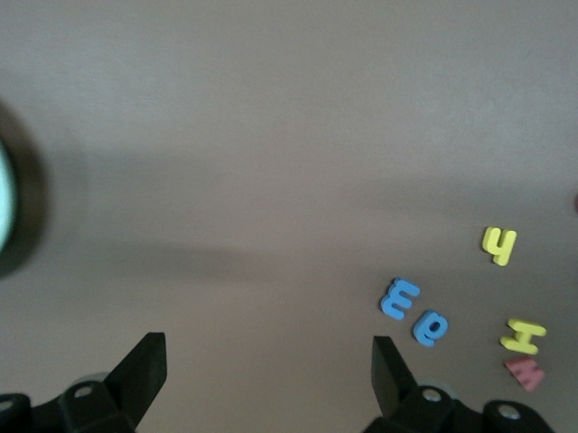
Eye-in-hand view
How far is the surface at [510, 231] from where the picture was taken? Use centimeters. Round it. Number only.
31
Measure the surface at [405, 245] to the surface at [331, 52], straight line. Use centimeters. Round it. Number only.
18
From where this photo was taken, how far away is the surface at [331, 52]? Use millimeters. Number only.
282
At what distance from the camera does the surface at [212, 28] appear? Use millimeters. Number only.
279
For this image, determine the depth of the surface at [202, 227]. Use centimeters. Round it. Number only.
32
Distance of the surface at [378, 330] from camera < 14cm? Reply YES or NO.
NO
